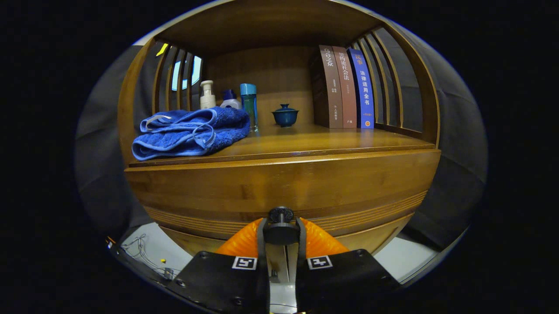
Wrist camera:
please estimate depth for the countertop located at (332, 141)
(in mm)
Answer: 165 mm
What is the distance between the camera and the point at (343, 73)? (in mm)
Answer: 246 mm
Which of the folded blue towel located at (190, 133) and the point at (335, 101) is at the greater distance from the camera?
Answer: The point at (335, 101)
Looking at this photo, what's the depth of the small lidded blue cup located at (285, 116)? (in mm)
Answer: 339 mm
Tell me how far into the scene the white pump bottle located at (207, 96) sits, measured from the camera. (in mm)
Answer: 302 mm
From the camera, how far is the blue-capped bottle located at (249, 104)? (in mm)
Answer: 317 mm
Work out how far the point at (272, 239) is from the camera's viewpoint. (in mm)
Answer: 111 mm
Need depth of the point at (332, 103) from the camera. (in mm)
Answer: 284 mm
